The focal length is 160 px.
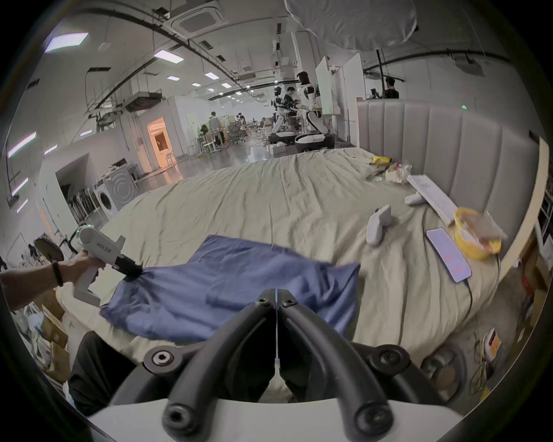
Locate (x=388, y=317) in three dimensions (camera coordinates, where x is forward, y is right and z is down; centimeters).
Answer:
(19.3, 18.1, 15.6)

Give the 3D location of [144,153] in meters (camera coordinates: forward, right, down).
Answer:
(5.287, -5.891, -3.000)

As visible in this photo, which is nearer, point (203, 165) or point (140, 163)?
point (203, 165)

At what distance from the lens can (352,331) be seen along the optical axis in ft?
0.65

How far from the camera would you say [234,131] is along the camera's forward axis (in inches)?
223.73

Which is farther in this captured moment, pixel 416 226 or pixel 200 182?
pixel 200 182

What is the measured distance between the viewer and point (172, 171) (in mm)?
4566

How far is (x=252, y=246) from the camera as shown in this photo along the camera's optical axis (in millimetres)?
391

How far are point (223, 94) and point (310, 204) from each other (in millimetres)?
7666

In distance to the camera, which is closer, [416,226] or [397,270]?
[397,270]

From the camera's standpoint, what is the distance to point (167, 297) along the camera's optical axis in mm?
276

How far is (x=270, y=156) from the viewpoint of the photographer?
10.845 feet

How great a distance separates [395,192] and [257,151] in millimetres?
4081

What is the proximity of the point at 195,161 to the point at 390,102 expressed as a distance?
5.44 m

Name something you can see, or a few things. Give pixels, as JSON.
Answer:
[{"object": "phone", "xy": [447, 254]}]

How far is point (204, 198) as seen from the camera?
2.276ft

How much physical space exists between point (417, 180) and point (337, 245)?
39.9 cm

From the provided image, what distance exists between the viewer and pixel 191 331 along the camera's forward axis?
217mm
